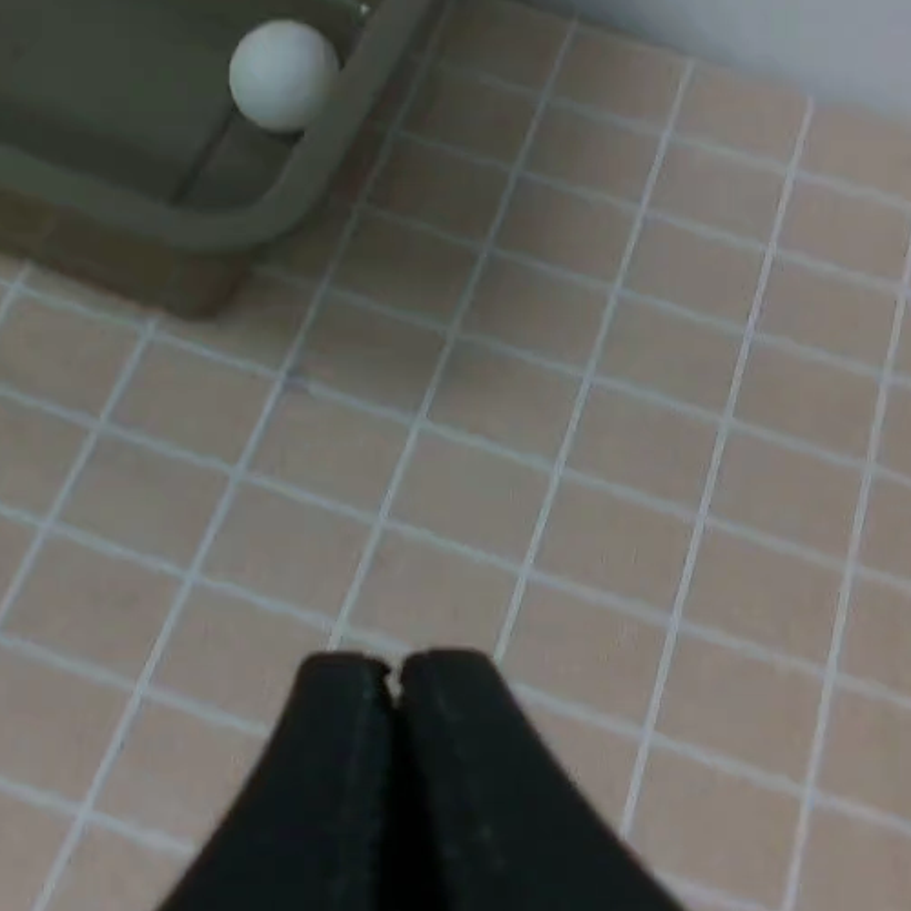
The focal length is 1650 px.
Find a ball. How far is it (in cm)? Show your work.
Location: (283, 57)
Opposite edges: (255, 125), (305, 26)
Span in pixels = √((305 - 255)² + (125 - 26)²) = 111 px
True span ≈ 3.9 cm
Depth = focal length × true span / span in pixels = 1650 × 3.9 / 111 = 58.0 cm
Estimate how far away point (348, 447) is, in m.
0.53
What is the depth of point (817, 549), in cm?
52.2
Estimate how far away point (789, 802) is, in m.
0.47
